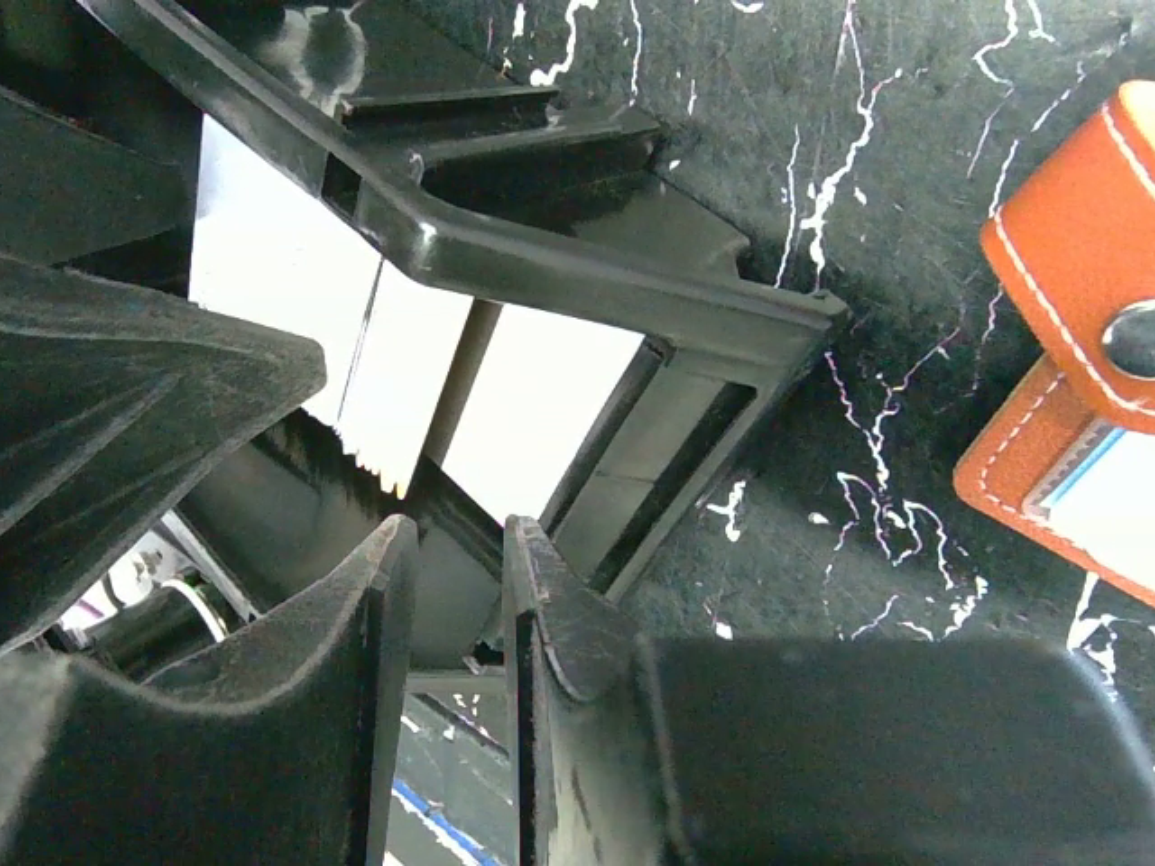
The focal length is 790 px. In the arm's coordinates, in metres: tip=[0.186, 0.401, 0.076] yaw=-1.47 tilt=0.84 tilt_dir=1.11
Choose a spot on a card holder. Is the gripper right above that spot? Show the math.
Card holder: pixel (1123, 233)
Spot straight below the gripper: (536, 486)
Error right in the picture ≈ 0.082 m
Error up in the picture ≈ 0.063 m
Picture right, in the arm's axes = (cos(yaw), sin(yaw)) = (cos(-1.47), sin(-1.47)) = (0.101, -0.995)
Picture up, in the arm's axes = (-sin(yaw), cos(yaw)) = (0.995, 0.101)
Move = error right * picture right + error up * picture up = 0.082 * (0.101, -0.995) + 0.063 * (0.995, 0.101) = (0.071, -0.075) m
New position = tip + move = (0.186, 0.401) + (0.071, -0.075) = (0.257, 0.326) m
Length of the move = sqrt(0.071^2 + (-0.075)^2) = 0.103 m
Lined up (within 0.02 m)? 0.103 >= 0.02, so no
